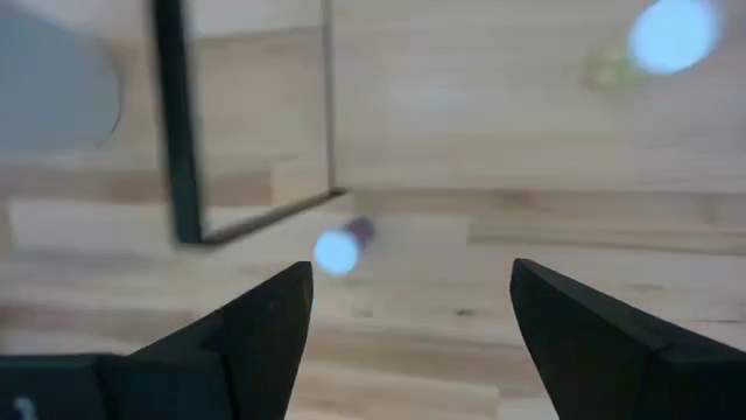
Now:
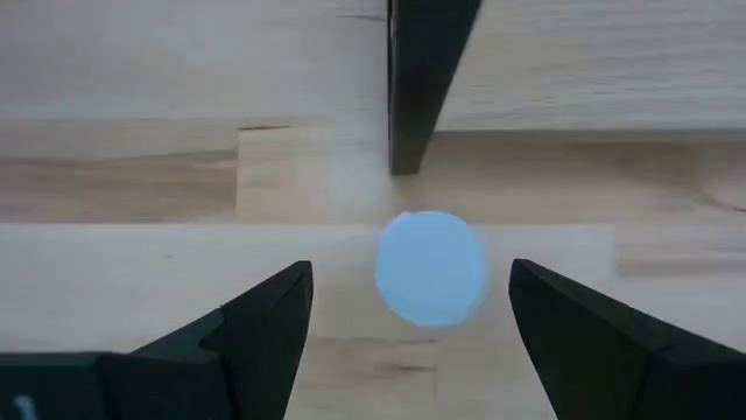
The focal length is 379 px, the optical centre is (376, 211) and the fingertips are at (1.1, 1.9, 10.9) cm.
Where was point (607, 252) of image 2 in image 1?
[466, 232]
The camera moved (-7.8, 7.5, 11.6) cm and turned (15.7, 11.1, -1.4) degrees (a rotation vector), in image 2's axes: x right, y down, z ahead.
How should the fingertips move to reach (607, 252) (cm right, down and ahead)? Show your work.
Same point in image 1: (466, 232)
Lens distortion: small
Corrected for the turn = (466, 232) rotated by (-15.7, -11.1, 1.4) degrees = (391, 340)
Parallax in x = 391 - 607 = -216 px
Pixels from centre = 391 - 376 = 15 px
Depth = (focal length * move right - pixels from centre * move ahead) / parallax = (379 * (-7.8) - 15 * 11.6) / (-216) = (-2956.2 - 174) / (-216) = -3130.2 / (-216) = 14.5 cm
Right of the camera ~ 9.0 cm
Down from the camera ~ 1.6 cm
Offset = (right, down, depth) - fingertips = (9.0, 1.6, 14.5) - (1.1, 1.9, 10.9) = (7.9, -0.3, 3.6) cm
Between the fingers? no
